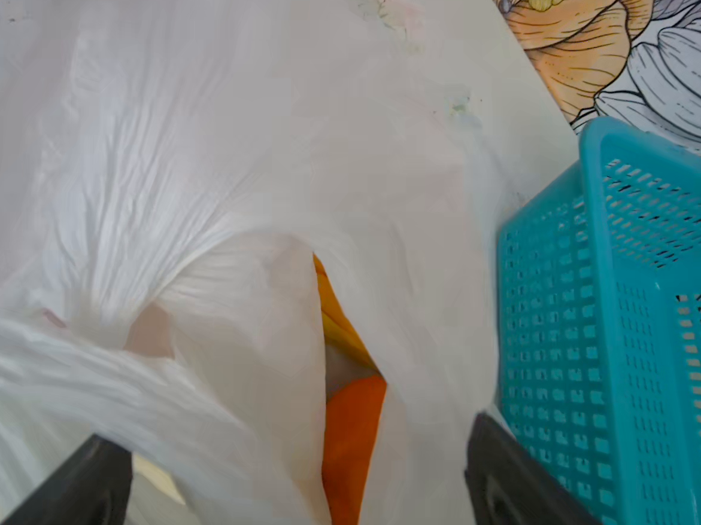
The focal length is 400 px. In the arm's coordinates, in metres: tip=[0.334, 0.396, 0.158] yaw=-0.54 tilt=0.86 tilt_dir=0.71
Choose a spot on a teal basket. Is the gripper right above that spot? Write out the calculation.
Teal basket: at (668, 326)
Spot straight below the gripper: (205, 393)
Error right in the picture ≈ 0.414 m
Error up in the picture ≈ 0.042 m
Picture right, in the arm's axes = (cos(yaw), sin(yaw)) = (cos(-0.54), sin(-0.54)) = (0.858, -0.514)
Picture up, in the arm's axes = (-sin(yaw), cos(yaw)) = (0.514, 0.858)
Move = error right × picture right + error up × picture up = 0.414 × (0.858, -0.514) + 0.042 × (0.514, 0.858) = (0.377, -0.177) m
Goal = tip + move = (0.334, 0.396) + (0.377, -0.177) = (0.711, 0.219) m
Length of the move = √(0.377² + (-0.177)²) = 0.416 m
Lined up (within 0.02 m)? 0.416 ≥ 0.02, so no
